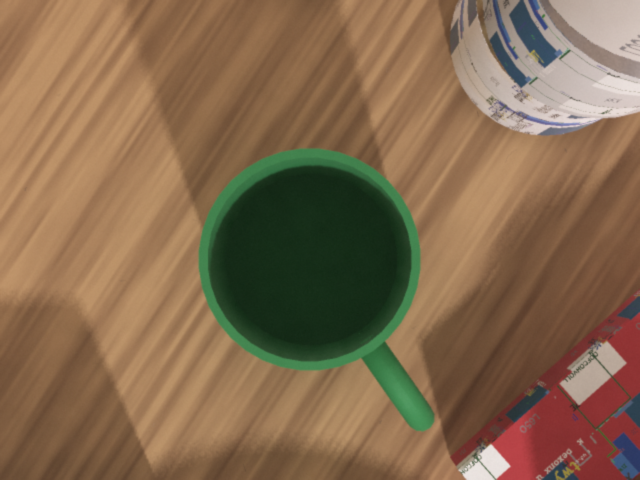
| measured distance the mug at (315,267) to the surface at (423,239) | 44 millimetres |
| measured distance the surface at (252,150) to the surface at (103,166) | 58 millimetres |
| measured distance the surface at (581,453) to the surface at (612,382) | 28 millimetres |
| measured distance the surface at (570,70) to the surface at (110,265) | 245 millimetres |
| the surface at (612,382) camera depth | 570 millimetres |
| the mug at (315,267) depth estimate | 605 millimetres |
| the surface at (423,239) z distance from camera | 609 millimetres |
